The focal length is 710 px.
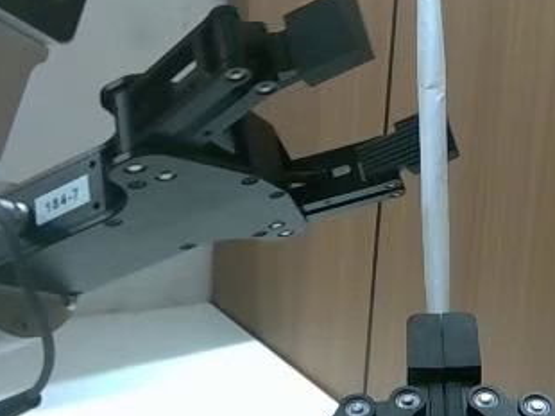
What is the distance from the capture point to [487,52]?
1.639 ft

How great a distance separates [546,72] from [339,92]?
264 millimetres

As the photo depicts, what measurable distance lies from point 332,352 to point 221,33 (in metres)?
0.59

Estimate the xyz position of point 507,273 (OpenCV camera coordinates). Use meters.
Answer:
(0.168, 0.048, 0.499)

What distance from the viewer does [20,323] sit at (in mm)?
249

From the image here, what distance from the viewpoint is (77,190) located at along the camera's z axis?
0.22 m

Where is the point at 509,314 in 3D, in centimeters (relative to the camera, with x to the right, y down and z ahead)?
(16.9, 7.8, 50.0)

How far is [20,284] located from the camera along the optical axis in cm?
23.8

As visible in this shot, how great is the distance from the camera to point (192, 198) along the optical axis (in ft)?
0.70

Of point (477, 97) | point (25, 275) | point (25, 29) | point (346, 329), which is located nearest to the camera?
point (25, 275)

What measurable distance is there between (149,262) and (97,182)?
0.04 metres

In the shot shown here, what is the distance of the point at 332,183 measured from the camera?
243mm

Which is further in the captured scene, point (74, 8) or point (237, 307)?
point (237, 307)

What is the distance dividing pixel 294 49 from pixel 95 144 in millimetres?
727

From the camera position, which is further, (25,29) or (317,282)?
(317,282)

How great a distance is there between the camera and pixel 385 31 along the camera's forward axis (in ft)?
1.99

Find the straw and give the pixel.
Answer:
(432,94)

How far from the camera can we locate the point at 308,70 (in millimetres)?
167
